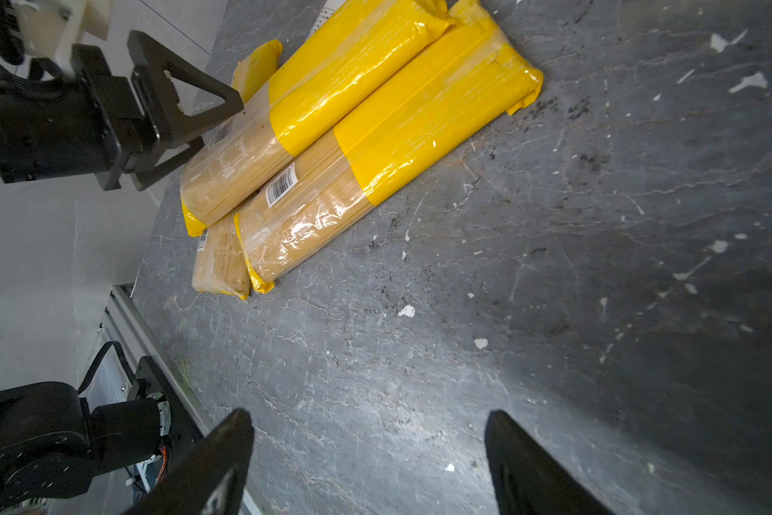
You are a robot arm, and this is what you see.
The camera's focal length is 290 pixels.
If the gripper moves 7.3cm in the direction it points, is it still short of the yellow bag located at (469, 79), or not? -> yes
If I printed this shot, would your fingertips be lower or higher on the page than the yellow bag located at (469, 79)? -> In the shot, the fingertips appear lower than the yellow bag located at (469, 79).
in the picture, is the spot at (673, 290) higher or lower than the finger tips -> The spot at (673, 290) is higher in the picture.
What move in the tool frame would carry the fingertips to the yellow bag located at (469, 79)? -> Go 6.6cm right, 9.9cm up and 15.1cm forward.
